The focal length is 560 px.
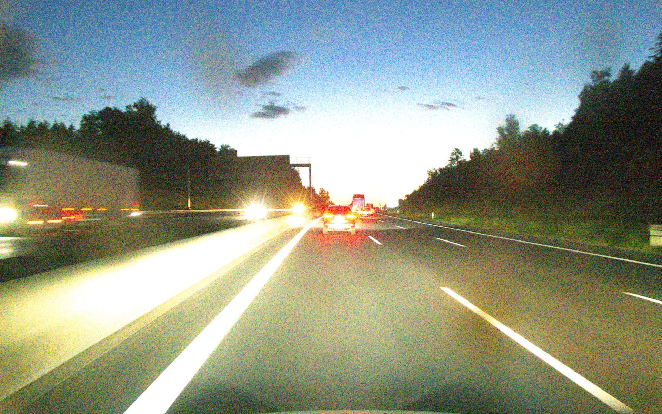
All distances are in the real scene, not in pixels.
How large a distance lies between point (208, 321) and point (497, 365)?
3.84 m

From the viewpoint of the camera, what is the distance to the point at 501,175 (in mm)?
68818

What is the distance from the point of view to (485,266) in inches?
606

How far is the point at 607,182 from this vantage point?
126 feet

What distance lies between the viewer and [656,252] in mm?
21276

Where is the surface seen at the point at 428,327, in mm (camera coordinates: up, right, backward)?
(-1548, 1203, -7312)

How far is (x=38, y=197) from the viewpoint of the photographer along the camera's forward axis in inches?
1098

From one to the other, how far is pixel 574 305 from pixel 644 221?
21.4 metres

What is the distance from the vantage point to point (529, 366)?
18.3 ft

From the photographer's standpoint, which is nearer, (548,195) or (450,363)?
(450,363)

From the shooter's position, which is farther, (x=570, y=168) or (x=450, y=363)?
(x=570, y=168)

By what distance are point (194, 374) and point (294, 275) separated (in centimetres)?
735

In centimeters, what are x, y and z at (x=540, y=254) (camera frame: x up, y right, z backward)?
(-171, 722, -1968)

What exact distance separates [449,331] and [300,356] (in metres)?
2.31

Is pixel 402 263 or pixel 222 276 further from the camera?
pixel 402 263

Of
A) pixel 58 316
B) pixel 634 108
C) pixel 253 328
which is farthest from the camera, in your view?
pixel 634 108

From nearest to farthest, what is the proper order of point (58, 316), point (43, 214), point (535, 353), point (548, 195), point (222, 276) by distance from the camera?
point (58, 316) < point (535, 353) < point (222, 276) < point (43, 214) < point (548, 195)

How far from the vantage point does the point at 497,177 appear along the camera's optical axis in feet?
230

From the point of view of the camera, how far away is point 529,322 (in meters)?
7.69

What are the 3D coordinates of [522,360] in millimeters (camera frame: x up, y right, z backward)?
(-1555, 1941, -5804)

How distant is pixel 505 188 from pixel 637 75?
17116mm

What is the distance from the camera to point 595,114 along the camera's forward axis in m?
53.0

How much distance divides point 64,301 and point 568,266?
13.8m
